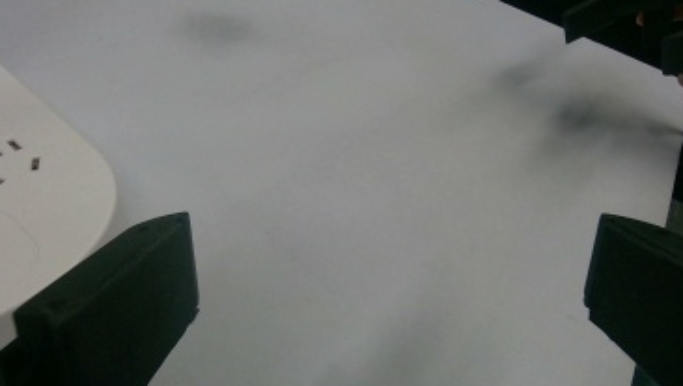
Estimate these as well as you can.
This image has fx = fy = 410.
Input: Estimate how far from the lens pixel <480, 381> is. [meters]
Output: 0.163 m
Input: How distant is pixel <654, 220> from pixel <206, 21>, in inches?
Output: 14.2 in
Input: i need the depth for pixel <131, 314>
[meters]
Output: 0.069 m
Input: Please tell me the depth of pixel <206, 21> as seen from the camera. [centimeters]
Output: 32.9 cm
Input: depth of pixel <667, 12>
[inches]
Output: 11.1 in
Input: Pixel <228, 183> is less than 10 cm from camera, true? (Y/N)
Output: N
